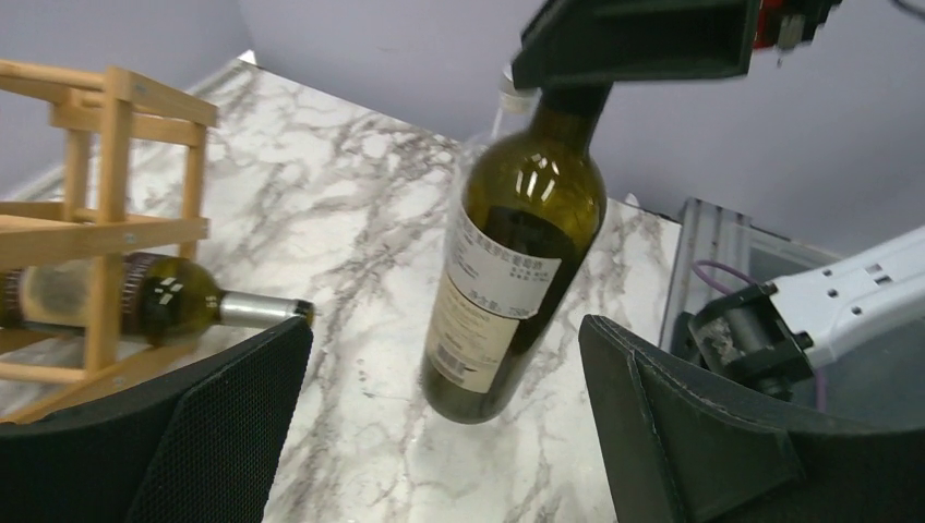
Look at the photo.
(1) If someone looks at this photo as it is, which side, left or right, should they search for the wooden wine rack at (113, 102)?
Solution: Left
(2) If the gripper is at the image centre, which way, left or right, must it move in the image to reach the wooden wine rack at (113, 102)?
Solution: Left
